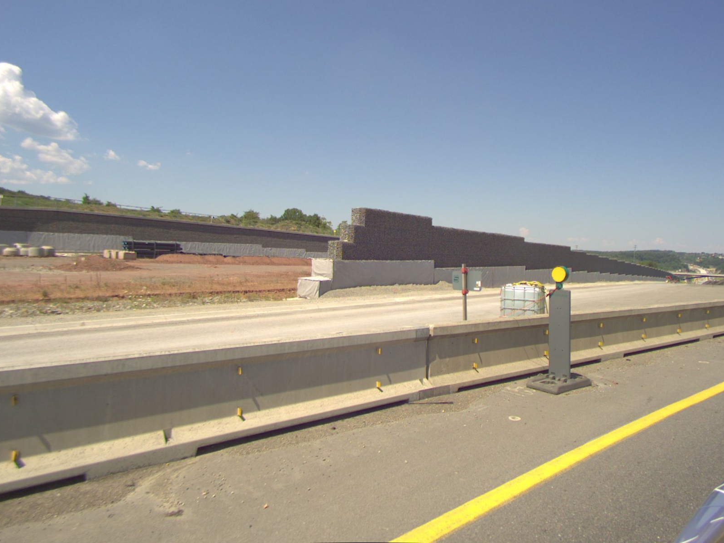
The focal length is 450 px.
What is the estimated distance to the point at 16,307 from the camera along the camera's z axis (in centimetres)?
1531

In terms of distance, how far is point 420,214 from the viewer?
3107 cm

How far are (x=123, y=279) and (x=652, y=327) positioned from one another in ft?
92.0

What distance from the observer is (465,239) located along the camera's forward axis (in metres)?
36.9

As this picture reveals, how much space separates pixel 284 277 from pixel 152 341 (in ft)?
94.6

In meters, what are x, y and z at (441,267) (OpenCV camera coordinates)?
(5.91, -0.29, 33.32)

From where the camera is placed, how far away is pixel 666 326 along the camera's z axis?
8.55 metres

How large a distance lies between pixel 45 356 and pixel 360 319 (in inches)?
303

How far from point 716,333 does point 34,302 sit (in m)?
21.4

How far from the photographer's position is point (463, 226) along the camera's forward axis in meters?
36.5

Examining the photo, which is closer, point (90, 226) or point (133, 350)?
point (133, 350)

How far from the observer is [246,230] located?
70.6 meters

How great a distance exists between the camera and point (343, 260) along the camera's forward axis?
2457 centimetres

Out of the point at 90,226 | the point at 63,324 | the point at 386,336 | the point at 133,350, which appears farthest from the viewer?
the point at 90,226

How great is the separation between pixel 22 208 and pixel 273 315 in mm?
48599

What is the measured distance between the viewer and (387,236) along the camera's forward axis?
28.1 metres

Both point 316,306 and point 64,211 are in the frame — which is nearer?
point 316,306

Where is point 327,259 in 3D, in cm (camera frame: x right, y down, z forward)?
(-185, -66, 2416)

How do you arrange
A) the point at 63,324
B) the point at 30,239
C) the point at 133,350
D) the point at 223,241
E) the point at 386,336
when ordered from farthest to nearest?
the point at 223,241
the point at 30,239
the point at 63,324
the point at 386,336
the point at 133,350

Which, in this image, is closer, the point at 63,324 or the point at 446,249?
the point at 63,324

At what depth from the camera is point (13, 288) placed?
2062 centimetres

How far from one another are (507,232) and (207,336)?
3893 centimetres

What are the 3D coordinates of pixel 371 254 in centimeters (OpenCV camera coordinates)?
(56, -98, 2698)
